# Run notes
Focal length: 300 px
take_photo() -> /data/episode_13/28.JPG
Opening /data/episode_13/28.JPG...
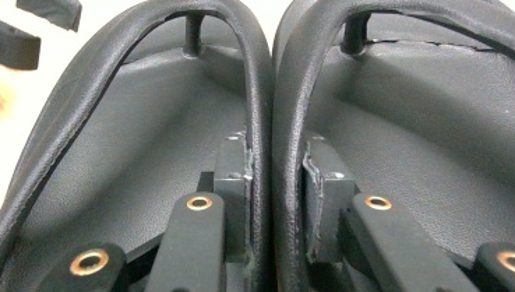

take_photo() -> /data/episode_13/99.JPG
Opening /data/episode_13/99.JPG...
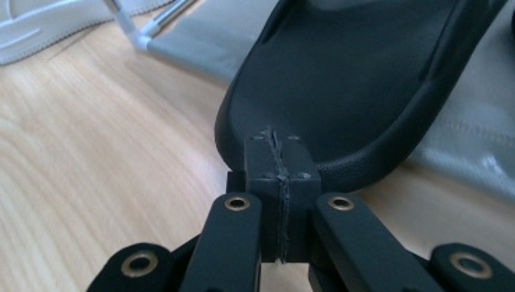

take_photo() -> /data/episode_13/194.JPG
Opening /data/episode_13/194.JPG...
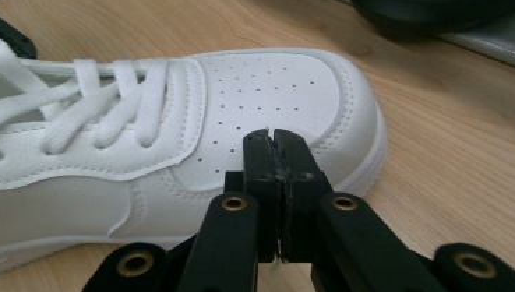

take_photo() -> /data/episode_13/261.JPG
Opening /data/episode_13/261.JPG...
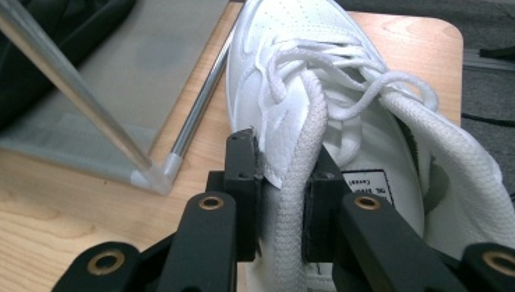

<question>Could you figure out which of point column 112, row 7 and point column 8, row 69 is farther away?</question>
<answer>point column 112, row 7</answer>
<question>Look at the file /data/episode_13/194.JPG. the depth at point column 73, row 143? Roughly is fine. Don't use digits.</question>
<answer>ten centimetres</answer>
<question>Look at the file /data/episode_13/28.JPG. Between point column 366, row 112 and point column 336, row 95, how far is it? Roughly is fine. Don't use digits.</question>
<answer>two centimetres</answer>
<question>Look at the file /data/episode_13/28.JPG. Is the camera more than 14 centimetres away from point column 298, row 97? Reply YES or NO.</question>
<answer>NO</answer>
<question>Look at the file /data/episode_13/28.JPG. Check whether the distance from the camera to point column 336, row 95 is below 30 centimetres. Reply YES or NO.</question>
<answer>YES</answer>
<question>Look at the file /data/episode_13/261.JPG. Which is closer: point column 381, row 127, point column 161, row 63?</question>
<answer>point column 381, row 127</answer>
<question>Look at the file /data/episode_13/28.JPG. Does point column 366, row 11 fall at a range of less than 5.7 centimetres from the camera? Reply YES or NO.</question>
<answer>NO</answer>
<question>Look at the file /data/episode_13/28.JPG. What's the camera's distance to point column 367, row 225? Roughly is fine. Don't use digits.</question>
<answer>seven centimetres</answer>
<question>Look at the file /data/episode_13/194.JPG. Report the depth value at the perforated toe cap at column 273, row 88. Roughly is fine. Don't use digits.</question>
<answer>thirteen centimetres</answer>
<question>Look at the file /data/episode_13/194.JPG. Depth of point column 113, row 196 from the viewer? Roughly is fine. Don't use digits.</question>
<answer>twelve centimetres</answer>
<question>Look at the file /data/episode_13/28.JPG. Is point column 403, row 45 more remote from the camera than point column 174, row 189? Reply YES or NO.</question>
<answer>YES</answer>
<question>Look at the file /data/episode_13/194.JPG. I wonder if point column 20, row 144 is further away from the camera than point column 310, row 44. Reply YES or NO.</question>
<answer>NO</answer>
